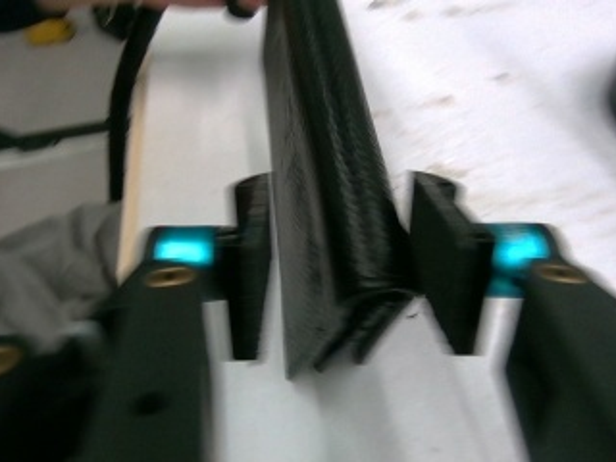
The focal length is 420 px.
Prompt: Please tell me the depth of the surface at (509,276) as seen from the camera. [cm]
Response: 8.3 cm.

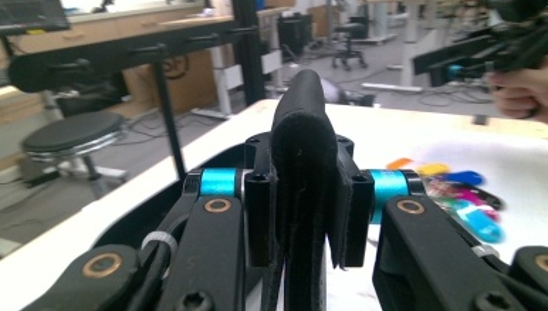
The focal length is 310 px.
Prompt: Please tell me the depth of the surface at (315,162) as seen from the camera. [cm]
Response: 8.4 cm.

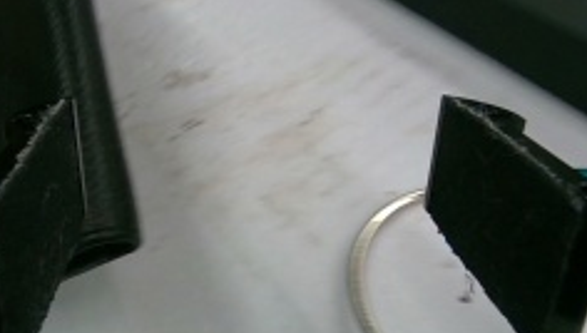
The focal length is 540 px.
Prompt: Please tell me the depth of the surface at (274,1) as seen from the camera. [cm]
Response: 28.1 cm.

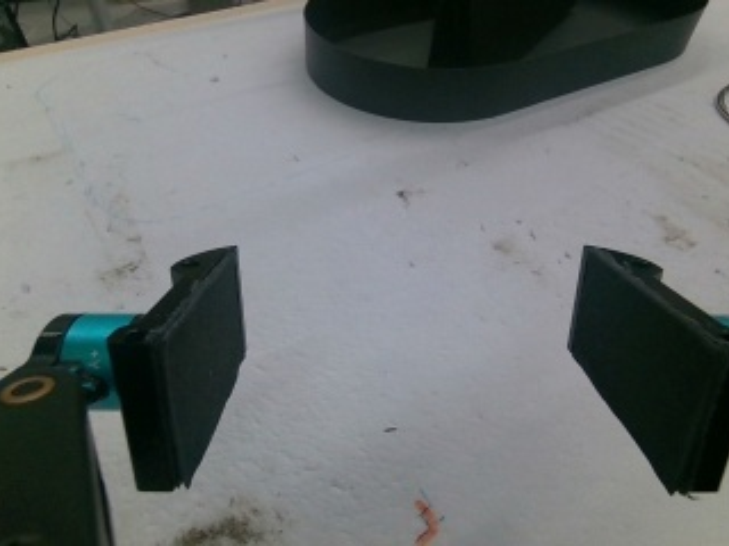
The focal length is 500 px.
Prompt: Please tell me the depth of the surface at (721,305) as seen from the camera. [cm]
Response: 18.2 cm.

